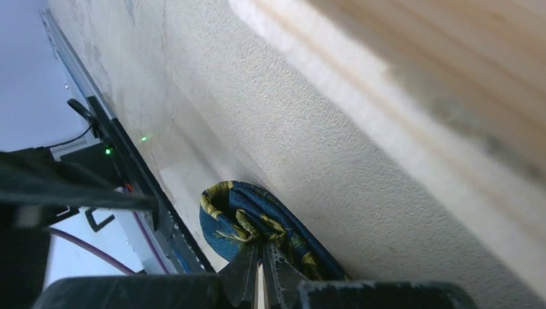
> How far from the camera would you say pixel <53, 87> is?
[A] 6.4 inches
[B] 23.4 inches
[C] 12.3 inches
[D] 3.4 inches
B
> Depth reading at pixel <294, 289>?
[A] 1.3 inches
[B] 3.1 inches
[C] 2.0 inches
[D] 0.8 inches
B
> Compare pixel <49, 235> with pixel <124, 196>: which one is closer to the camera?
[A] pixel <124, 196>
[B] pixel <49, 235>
A
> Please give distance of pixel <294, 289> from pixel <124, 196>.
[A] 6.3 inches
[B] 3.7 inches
B
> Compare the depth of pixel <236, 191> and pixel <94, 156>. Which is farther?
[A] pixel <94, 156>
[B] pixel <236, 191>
A
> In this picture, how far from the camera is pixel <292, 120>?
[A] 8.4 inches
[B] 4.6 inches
B
